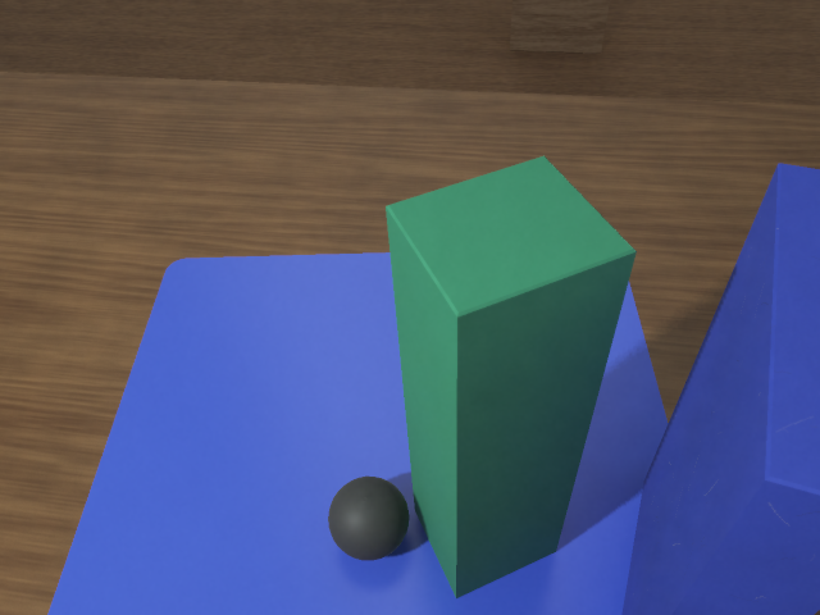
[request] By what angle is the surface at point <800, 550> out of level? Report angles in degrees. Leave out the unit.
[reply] 90
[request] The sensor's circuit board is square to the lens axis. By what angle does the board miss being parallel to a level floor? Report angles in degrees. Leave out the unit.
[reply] 42
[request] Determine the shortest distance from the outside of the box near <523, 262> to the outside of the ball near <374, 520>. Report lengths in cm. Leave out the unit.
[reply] 0.6
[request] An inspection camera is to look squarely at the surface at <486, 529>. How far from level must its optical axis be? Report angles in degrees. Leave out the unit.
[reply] 0
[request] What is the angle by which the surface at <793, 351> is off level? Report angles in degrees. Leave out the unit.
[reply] 0
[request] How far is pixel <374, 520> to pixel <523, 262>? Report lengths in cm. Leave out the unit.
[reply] 19.3
